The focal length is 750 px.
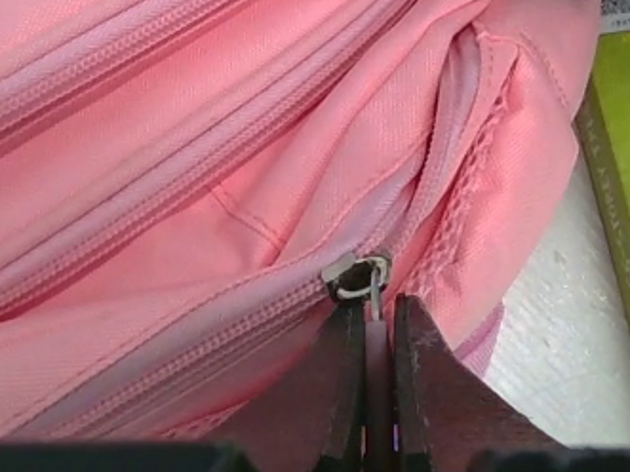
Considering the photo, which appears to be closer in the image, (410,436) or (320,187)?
(410,436)

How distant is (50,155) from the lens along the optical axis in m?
0.164

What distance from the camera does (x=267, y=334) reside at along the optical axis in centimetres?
14.8

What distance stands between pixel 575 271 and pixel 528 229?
97 millimetres

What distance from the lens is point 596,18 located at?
19.5 centimetres

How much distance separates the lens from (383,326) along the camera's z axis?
0.126 metres

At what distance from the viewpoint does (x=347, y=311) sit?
132 mm

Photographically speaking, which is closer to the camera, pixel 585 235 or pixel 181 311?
pixel 181 311

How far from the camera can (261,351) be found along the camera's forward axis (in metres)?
0.151

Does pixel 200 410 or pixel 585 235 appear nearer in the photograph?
pixel 200 410

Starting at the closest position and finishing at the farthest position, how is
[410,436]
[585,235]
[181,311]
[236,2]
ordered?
[410,436]
[181,311]
[236,2]
[585,235]

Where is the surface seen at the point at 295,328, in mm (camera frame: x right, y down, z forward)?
(-3, 18, 148)

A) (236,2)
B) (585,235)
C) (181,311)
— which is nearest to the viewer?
(181,311)

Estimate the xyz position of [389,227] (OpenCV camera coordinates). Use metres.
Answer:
(0.015, -0.002, 0.150)

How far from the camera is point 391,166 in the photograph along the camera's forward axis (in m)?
0.154

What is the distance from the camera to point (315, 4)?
0.569 ft

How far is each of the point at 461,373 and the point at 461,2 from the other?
0.354ft

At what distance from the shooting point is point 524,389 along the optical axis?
0.779 ft

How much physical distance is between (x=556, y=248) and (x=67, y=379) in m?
0.166

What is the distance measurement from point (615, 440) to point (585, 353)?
0.095 ft

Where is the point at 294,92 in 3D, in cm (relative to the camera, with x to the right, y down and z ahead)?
(-0.4, -3.2, 16.7)

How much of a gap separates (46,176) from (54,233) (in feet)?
0.044
